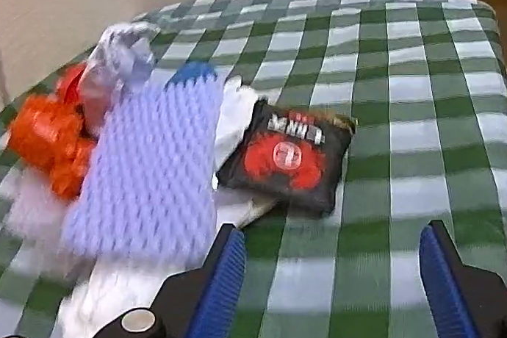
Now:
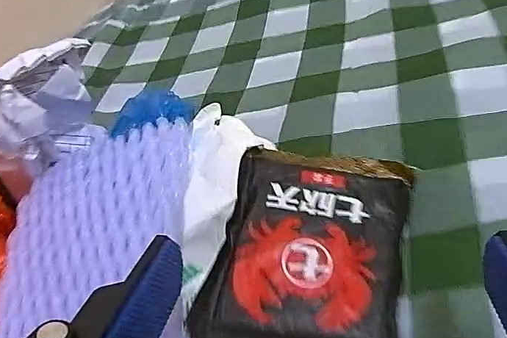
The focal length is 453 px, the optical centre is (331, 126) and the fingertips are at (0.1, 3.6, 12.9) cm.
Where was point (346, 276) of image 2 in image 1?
[308, 165]
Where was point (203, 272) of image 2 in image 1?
[226, 154]
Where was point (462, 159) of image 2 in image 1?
[386, 121]
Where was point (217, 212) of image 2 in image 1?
[236, 132]
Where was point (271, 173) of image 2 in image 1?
[272, 111]
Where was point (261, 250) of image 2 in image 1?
[261, 146]
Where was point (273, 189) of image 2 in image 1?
[272, 119]
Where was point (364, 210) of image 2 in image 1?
[323, 137]
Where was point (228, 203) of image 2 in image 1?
[243, 127]
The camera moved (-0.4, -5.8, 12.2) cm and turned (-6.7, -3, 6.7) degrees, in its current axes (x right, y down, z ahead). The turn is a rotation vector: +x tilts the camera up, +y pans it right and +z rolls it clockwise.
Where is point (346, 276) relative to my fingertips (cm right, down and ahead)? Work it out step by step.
Match in image 1: (308, 165)
Lens distortion: small
Corrected for the turn = (308, 165) rotated by (6.7, 3, -6.7) degrees = (333, 113)
Disparity in y = 113 − 276 = -163 px
Pixels from centre = 113 − 126 = -13 px
Depth = (focal length × move down − pixels from centre × move ahead) ÷ disparity = (453 × (-5.8) − (-13) × 12.2) ÷ (-163) = (-2627.4 − (-158.6)) ÷ (-163) = -2468.8 ÷ (-163) = 15.1 cm
Right of the camera ≈ 0.5 cm
Down from the camera ≈ 5.2 cm
Offset = (right, down, depth) − fingertips = (0.5, 5.2, 15.1) − (0.1, 3.6, 12.9) = (0.4, 1.6, 2.2) cm
Between the fingers? no
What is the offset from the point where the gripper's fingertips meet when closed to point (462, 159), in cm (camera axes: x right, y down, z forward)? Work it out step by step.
Match in image 1: (386, 121)
Lens distortion: small
Corrected for the turn = (386, 121) rotated by (6.7, 3, -6.7) degrees = (407, 60)
Disparity in y = 60 − 159 = -99 px
Pixels from centre = 60 − 126 = -66 px
Depth = (focal length × move down − pixels from centre × move ahead) ÷ disparity = (453 × (-5.8) − (-66) × 12.2) ÷ (-99) = (-2627.4 − (-805.2)) ÷ (-99) = -1822.2 ÷ (-99) = 18.4 cm
Right of the camera ≈ 5.5 cm
Down from the camera ≈ 1.4 cm
Offset = (right, down, depth) − fingertips = (5.5, 1.4, 18.4) − (0.1, 3.6, 12.9) = (5.4, -2.2, 5.5) cm
Between the fingers? no
